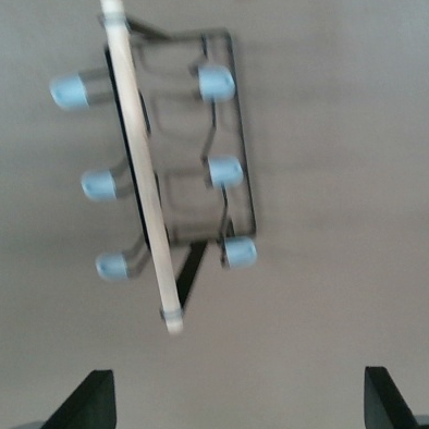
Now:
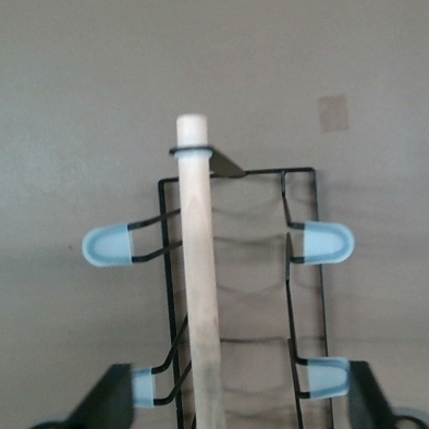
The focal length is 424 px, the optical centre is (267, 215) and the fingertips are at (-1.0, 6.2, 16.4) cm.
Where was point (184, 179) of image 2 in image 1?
[111, 43]
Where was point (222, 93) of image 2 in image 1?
out of view
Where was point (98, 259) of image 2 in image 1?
[63, 105]
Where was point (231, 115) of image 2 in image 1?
out of view
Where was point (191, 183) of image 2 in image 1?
[116, 47]
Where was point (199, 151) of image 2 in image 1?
[118, 18]
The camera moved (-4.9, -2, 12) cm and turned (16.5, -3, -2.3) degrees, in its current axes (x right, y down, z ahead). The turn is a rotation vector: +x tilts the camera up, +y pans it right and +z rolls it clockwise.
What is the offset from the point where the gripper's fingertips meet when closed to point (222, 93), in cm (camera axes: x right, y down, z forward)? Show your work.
Same point in image 1: out of view, so can't triangulate
Estimated depth ≈ 35.3 cm
Right of the camera ≈ -3.8 cm
Down from the camera ≈ -10.3 cm
Offset = (right, down, depth) - fingertips = (-3.8, -10.3, 35.3) - (-1.0, 6.2, 16.4) = (-2.8, -16.5, 18.9) cm
Between the fingers? no
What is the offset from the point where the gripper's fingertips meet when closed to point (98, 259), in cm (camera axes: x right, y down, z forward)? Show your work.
Same point in image 1: (63, 105)
Lens distortion: small, but there's too little parallax to triangulate reliably
Estimated depth ≈ 20.6 cm
Right of the camera = (x - centre x) * depth / focal length = (98 - 267) * 20.6 / 424 = -8.2 cm
Down from the camera = (y - centre y) * depth / focal length = (259 - 215) * 20.6 / 424 = 2.1 cm
Offset = (right, down, depth) - fingertips = (-8.2, 2.1, 20.6) - (-1.0, 6.2, 16.4) = (-7.2, -4.1, 4.2) cm
Between the fingers? no
